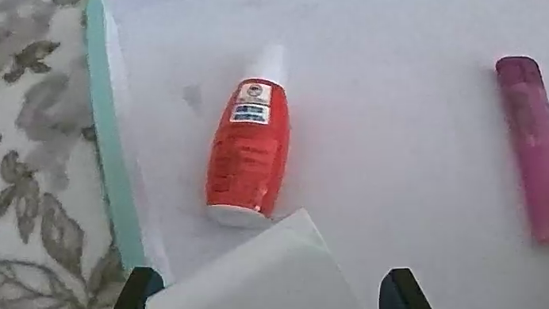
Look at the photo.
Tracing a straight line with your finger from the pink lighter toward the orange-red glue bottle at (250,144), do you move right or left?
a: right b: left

b

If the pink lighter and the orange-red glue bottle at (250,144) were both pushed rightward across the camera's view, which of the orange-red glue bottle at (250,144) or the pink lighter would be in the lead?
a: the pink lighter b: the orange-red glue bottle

a

